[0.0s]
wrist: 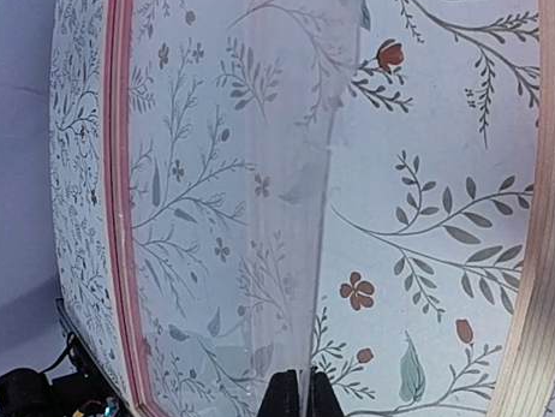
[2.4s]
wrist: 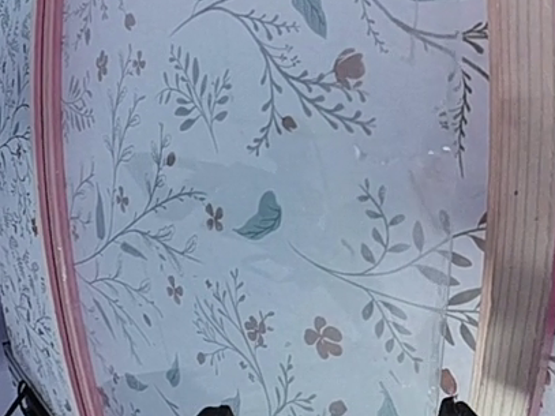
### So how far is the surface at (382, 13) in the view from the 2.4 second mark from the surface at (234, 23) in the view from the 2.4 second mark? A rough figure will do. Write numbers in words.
seven centimetres

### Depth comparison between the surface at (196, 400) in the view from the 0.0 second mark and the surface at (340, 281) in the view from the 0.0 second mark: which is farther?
the surface at (196, 400) in the view from the 0.0 second mark

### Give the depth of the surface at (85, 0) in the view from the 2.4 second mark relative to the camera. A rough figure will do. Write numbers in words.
twenty-six centimetres

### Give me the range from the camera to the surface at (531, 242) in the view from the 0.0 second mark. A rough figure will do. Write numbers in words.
eleven centimetres

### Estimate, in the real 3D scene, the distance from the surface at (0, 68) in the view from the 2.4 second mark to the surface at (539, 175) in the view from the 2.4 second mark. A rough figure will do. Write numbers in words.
fifty-two centimetres

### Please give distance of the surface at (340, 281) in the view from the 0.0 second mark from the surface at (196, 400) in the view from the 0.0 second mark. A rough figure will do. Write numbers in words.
nineteen centimetres

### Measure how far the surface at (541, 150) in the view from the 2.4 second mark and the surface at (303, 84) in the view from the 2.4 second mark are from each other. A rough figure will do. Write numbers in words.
eight centimetres

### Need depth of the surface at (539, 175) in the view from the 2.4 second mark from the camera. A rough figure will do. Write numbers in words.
nine centimetres

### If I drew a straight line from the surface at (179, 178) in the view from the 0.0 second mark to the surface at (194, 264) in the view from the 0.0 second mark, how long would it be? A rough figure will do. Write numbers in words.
six centimetres

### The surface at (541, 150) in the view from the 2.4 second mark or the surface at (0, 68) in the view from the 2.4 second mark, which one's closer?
the surface at (541, 150) in the view from the 2.4 second mark

